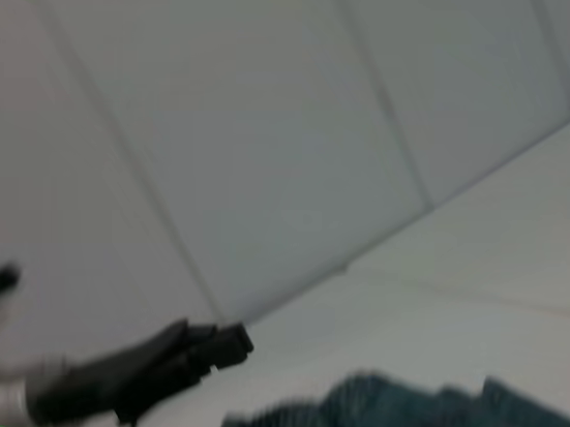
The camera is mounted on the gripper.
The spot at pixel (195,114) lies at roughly 34.1 inches from the camera.
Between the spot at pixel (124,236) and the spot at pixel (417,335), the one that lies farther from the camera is the spot at pixel (124,236).
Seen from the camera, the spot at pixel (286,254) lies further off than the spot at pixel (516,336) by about 14.4 inches.
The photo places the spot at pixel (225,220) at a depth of 35.2 inches.
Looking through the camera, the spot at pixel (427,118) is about 39.5 inches away.
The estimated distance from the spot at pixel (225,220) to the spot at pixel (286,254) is 4.3 inches.
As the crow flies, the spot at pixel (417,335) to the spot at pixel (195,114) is 16.9 inches.
